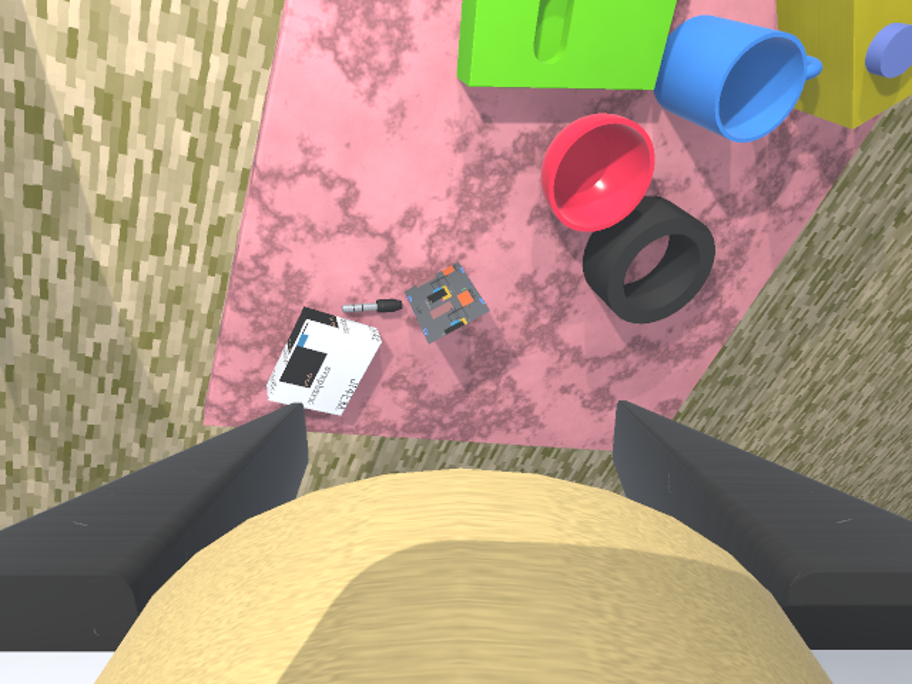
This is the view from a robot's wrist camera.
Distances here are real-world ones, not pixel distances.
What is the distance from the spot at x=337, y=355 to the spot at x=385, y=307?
0.058 metres
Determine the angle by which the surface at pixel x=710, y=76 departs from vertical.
0°
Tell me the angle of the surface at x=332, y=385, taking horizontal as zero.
0°
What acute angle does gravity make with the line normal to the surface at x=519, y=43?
0°
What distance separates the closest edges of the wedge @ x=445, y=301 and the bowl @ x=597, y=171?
0.084 metres
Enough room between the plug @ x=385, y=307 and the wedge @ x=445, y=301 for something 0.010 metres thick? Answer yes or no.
No
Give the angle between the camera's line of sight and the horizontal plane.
50°
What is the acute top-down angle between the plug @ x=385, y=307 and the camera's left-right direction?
6°
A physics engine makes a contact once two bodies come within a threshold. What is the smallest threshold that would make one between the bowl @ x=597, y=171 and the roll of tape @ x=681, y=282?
0.021 metres
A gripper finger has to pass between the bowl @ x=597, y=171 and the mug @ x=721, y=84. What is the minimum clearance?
0.033 metres
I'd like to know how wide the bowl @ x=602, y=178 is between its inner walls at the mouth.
0.082 metres
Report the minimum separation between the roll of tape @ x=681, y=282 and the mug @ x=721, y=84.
0.072 metres
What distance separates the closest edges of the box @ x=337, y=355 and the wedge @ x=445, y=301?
0.037 metres
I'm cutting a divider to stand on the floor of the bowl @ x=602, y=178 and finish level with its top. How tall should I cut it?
0.038 metres
